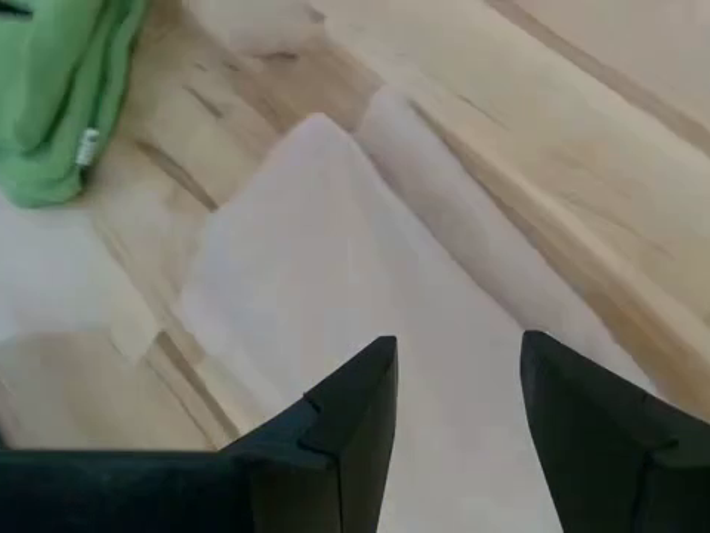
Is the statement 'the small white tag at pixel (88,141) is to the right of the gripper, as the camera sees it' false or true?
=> False
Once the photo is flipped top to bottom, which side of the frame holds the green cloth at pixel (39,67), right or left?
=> Left
